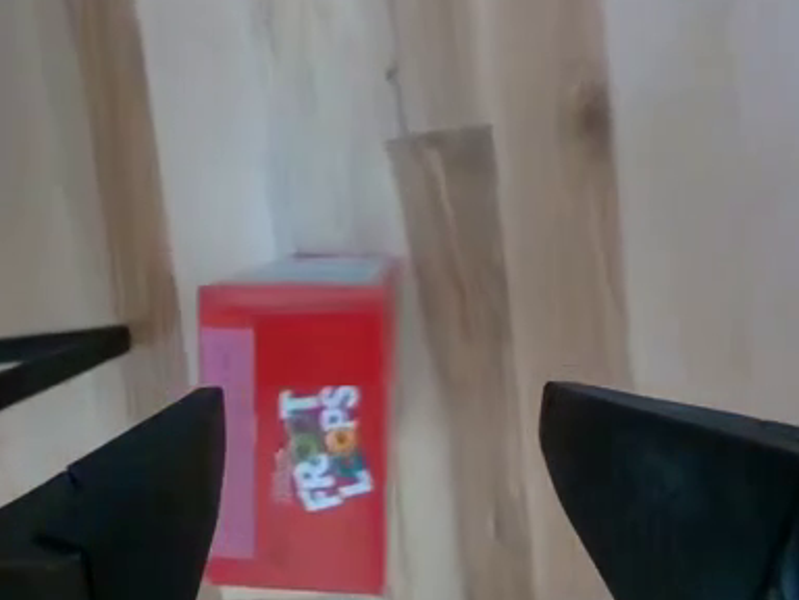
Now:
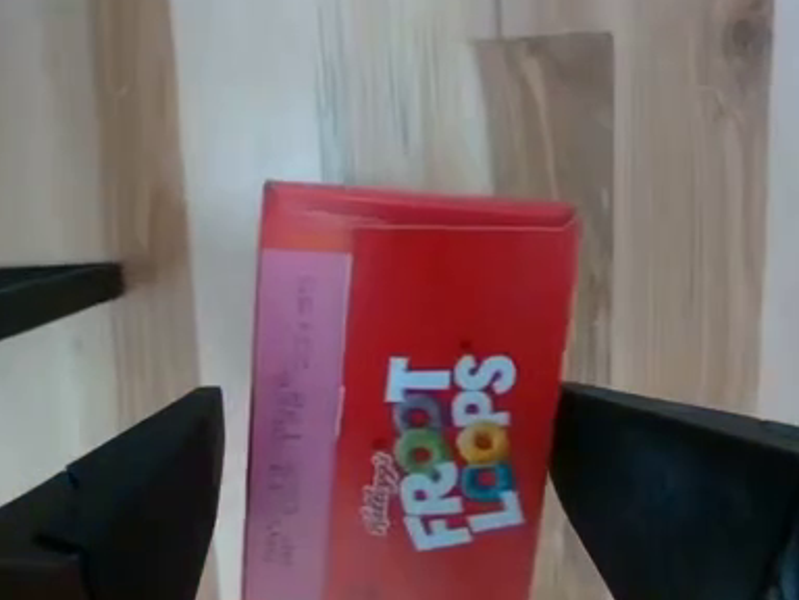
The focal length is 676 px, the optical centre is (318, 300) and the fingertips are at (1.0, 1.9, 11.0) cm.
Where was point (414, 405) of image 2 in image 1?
[298, 419]
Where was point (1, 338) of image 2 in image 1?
[34, 393]
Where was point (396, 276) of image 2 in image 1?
[281, 341]
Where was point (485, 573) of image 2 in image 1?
[352, 523]
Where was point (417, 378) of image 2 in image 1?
[298, 402]
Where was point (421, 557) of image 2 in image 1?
[311, 515]
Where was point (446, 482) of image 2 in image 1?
[322, 466]
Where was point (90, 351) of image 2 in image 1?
[108, 397]
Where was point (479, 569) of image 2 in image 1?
[348, 521]
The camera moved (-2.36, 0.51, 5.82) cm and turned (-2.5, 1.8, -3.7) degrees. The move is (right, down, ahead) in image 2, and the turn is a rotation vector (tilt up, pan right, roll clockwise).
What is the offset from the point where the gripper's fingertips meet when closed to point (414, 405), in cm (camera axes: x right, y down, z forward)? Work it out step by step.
Match in image 1: (298, 419)
Lens distortion: small
Without the rotation = (298, 419) rotated by (2.5, -1.8, 3.7) degrees = (270, 387)
Disparity in x = 270 - 414 = -144 px
Pixels from centre = 270 - 318 = -48 px
Depth = (focal length * move right - pixels from centre * move ahead) / disparity = (676 * (-2.36) - (-48) * 5.82) / (-144) = (-1595.36 - (-279.36)) / (-144) = -1316 / (-144) = 9.1 cm
Right of the camera = (x - centre x) * depth / focal length = (414 - 318) * 9.1 / 676 = 1.3 cm
Down from the camera = (y - centre y) * depth / focal length = (405 - 300) * 9.1 / 676 = 1.4 cm
Offset = (right, down, depth) - fingertips = (1.3, 1.4, 9.1) - (1.0, 1.9, 11.0) = (0.3, -0.5, -1.9) cm
Between the fingers? maybe
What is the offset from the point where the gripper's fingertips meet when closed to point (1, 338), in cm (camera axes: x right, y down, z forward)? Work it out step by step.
Match in image 1: (34, 393)
Lens distortion: small
Without the rotation = (34, 393) rotated by (2.5, -1.8, 3.7) degrees = (5, 345)
Disparity in y = 345 - 338 = 7 px, too small to triangulate
Depth by eye ≈ 15.5 cm
Right of the camera = (x - centre x) * depth / focal length = (1 - 318) * 15.5 / 676 = -7.3 cm
Down from the camera = (y - centre y) * depth / focal length = (338 - 300) * 15.5 / 676 = 0.9 cm
Offset = (right, down, depth) - fingertips = (-7.3, 0.9, 15.5) - (1.0, 1.9, 11.0) = (-8.3, -1.0, 4.5) cm
Between the fingers? no
